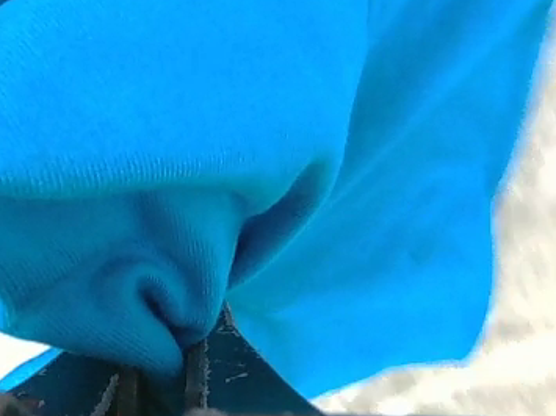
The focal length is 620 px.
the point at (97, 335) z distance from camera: 3.6 inches
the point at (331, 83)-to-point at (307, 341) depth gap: 4.2 inches
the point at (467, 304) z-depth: 10.3 inches
